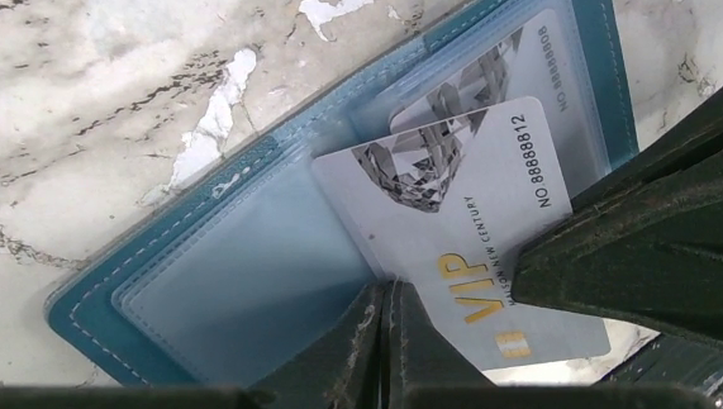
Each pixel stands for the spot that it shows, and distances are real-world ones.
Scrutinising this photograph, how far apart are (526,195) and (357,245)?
45 millimetres

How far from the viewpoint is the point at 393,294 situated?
0.429 ft

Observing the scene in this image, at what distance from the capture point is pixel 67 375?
4.81 inches

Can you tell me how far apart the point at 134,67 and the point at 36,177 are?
0.091 feet

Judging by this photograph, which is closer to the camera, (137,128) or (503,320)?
(137,128)

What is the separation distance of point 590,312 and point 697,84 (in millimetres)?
127

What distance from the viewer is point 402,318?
110 mm

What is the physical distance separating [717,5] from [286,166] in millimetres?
173

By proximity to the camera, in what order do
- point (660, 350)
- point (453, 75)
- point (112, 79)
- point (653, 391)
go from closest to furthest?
1. point (653, 391)
2. point (112, 79)
3. point (453, 75)
4. point (660, 350)

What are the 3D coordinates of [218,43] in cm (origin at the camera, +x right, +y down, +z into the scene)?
(-2.9, -3.3, 11.6)

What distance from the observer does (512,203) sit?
12.5 cm

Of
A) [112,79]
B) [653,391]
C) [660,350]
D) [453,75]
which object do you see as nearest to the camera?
[653,391]

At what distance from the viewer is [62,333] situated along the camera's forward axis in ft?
0.379

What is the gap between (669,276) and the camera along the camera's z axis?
4.49 inches

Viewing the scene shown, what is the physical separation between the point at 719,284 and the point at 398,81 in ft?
0.281

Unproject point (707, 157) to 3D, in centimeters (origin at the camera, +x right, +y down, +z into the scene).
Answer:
(7.2, -1.0, 10.7)

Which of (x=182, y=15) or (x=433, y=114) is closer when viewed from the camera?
(x=182, y=15)

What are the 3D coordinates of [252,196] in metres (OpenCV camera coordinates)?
(-0.024, -0.002, 0.127)

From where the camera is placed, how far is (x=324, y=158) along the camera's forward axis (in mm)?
130

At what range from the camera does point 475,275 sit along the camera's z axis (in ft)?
0.454

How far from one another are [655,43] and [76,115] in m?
0.174

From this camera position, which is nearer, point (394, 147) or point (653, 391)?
point (653, 391)

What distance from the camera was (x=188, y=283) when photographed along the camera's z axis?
0.409 feet
